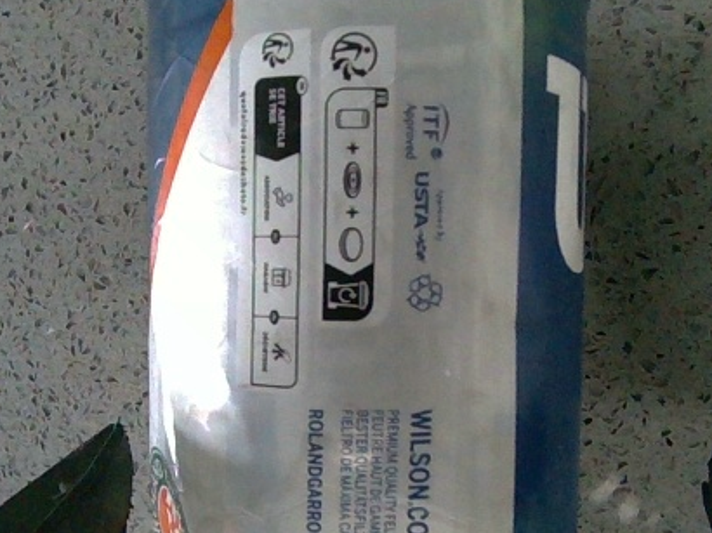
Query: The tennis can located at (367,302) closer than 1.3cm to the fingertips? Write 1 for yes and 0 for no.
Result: 0
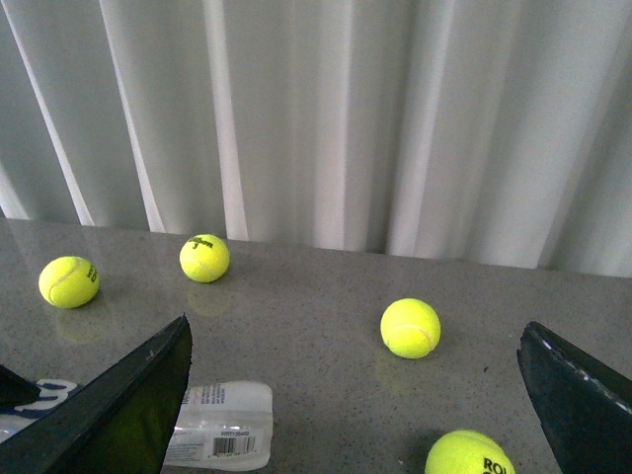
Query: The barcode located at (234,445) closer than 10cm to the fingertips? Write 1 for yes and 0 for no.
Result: 0
